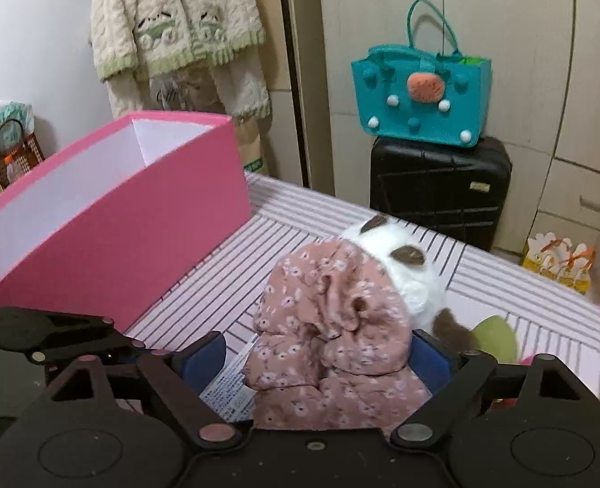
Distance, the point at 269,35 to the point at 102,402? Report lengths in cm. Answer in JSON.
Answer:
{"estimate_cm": 122.1}
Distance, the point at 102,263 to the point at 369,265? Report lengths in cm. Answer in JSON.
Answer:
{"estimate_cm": 18.1}
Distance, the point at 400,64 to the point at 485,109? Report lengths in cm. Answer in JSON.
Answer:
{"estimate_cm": 26.9}
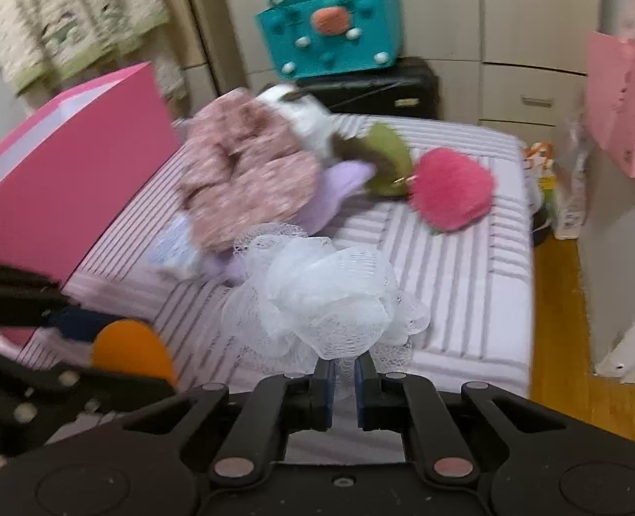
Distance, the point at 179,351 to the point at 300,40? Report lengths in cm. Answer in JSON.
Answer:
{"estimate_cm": 77.0}
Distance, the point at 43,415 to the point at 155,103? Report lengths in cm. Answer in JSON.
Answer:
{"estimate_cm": 33.5}
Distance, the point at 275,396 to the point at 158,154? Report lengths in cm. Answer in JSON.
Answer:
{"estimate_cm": 33.8}
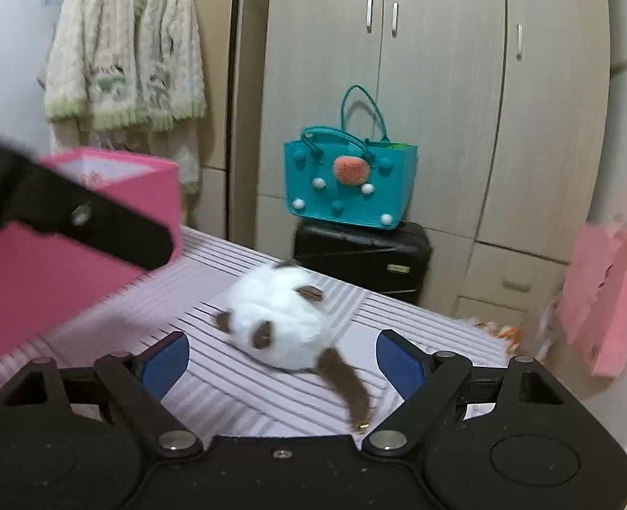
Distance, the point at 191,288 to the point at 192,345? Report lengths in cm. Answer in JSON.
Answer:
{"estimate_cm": 8.4}
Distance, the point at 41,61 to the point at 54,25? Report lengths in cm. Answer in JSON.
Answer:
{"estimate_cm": 16.9}
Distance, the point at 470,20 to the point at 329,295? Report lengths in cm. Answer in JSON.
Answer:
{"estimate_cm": 85.8}
